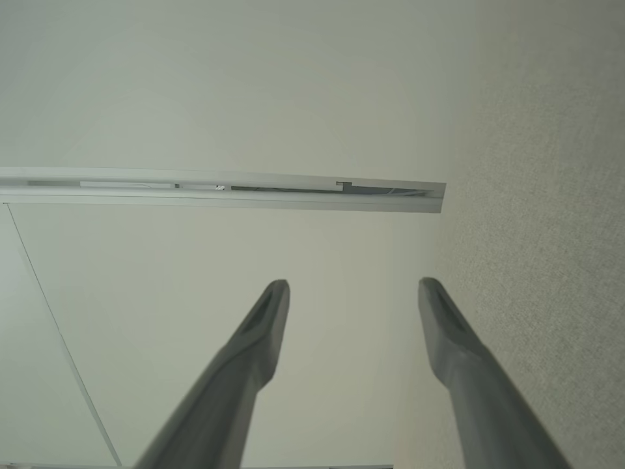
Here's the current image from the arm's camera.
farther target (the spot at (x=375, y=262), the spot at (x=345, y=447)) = The spot at (x=345, y=447)
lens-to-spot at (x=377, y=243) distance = 75.6cm
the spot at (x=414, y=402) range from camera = 41.4cm
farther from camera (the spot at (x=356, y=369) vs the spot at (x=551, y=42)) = The spot at (x=356, y=369)
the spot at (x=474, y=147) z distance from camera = 29.4cm
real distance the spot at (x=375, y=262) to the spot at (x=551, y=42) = 61.1cm
